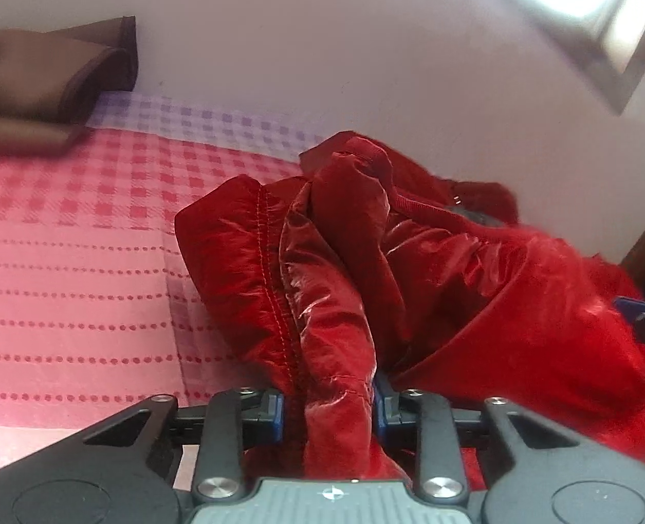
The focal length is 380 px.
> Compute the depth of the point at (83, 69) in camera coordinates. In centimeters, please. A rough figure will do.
approx. 26cm
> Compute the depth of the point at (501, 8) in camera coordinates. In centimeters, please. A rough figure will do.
approx. 44cm
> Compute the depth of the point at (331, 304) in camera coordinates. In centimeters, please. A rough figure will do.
approx. 15cm
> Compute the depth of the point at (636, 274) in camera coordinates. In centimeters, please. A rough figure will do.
approx. 97cm
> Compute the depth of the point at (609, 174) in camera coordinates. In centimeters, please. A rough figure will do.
approx. 71cm
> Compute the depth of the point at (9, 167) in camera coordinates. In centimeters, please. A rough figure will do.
approx. 22cm
